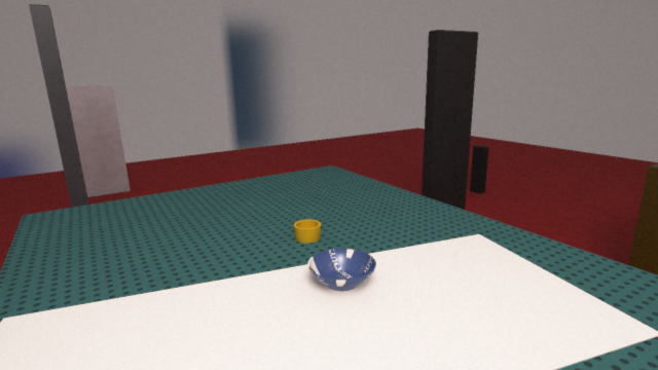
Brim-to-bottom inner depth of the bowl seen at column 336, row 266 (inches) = 1.0
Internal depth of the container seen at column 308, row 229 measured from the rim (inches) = 0.9
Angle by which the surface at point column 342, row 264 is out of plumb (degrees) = 44
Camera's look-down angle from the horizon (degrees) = 16
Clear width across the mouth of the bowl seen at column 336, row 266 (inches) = 3.4
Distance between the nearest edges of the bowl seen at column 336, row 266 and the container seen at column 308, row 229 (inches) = 3.8
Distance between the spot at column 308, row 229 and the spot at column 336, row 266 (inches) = 4.5
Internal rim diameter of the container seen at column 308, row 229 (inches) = 1.5
